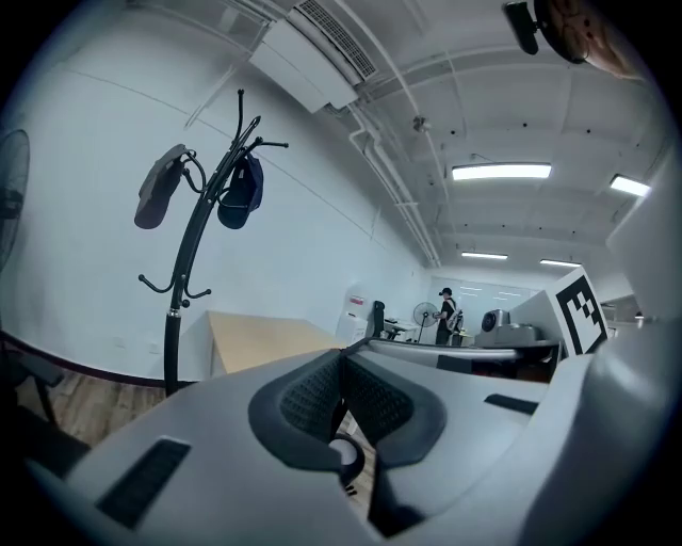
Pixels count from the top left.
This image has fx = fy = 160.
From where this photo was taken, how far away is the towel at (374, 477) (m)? Not found
